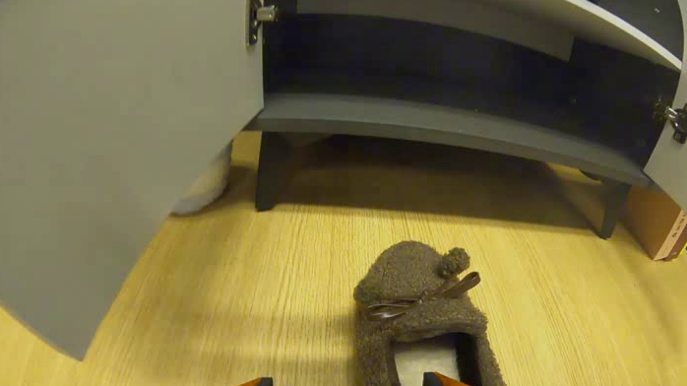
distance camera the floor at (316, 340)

22.2 centimeters.

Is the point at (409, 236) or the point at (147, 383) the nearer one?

The point at (147, 383).

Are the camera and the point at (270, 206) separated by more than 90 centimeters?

No.

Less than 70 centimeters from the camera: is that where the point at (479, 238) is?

Yes.

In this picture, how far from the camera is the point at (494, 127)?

28.9 centimeters.

